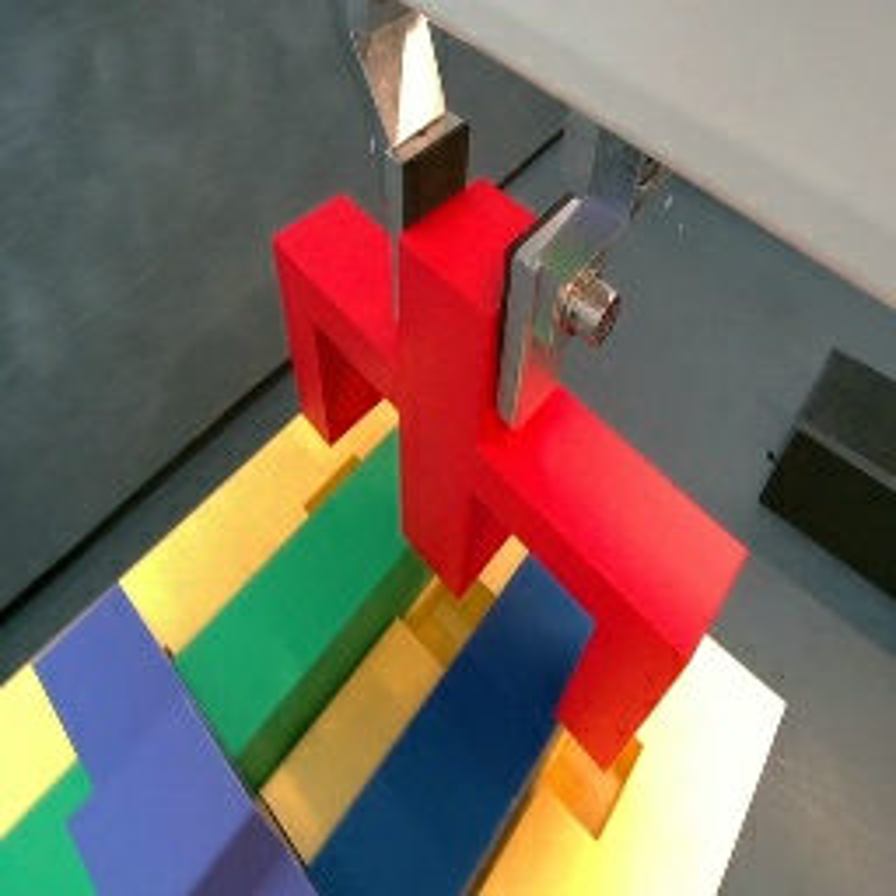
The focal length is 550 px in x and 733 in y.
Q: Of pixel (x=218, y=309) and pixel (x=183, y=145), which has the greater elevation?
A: Pixel (x=183, y=145) is higher.
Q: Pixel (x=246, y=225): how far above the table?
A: Its height is 6.1 centimetres.
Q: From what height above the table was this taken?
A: It's 26.0 centimetres up.
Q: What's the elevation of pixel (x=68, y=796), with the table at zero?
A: Its height is 8.4 centimetres.
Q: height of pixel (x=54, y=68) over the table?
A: It's 13.6 centimetres up.
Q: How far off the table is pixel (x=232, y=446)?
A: It's 0.0 centimetres up.
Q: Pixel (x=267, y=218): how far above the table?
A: It's 5.9 centimetres up.
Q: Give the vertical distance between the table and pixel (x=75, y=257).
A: Its height is 8.4 centimetres.
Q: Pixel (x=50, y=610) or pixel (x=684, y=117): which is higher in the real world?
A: Pixel (x=684, y=117) is higher.
